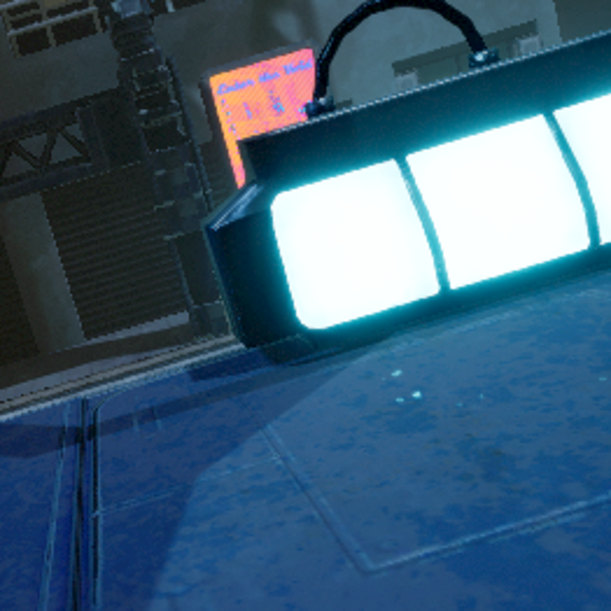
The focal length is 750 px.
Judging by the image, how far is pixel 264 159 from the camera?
4.49 ft

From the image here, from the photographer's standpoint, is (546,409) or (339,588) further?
(546,409)

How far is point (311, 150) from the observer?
1.39 metres

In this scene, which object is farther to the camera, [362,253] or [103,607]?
[362,253]

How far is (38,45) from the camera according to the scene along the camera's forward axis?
11.6 meters

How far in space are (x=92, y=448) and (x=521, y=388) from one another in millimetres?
653

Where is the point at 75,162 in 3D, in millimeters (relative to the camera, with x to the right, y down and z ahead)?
(-3037, -1895, 9403)

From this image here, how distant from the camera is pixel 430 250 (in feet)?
4.65

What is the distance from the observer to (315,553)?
784mm

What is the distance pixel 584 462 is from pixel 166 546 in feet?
1.49

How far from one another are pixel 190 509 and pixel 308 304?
0.53 metres

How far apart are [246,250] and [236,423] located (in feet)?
1.15

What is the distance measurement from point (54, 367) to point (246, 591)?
34.0 feet

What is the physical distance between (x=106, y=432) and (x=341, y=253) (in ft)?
1.72

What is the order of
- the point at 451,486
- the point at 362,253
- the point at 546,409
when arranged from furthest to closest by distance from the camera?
1. the point at 362,253
2. the point at 546,409
3. the point at 451,486

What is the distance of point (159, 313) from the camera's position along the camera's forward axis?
12.0m

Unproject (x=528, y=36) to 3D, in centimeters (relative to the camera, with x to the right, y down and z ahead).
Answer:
(334, -428, 1292)

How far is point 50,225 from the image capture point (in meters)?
11.3

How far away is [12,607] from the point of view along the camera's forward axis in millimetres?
779

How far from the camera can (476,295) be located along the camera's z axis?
1527mm

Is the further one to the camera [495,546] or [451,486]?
[451,486]

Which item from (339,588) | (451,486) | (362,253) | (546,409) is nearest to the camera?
(339,588)

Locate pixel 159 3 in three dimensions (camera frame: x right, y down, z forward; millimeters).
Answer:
(-2445, -5005, 12063)
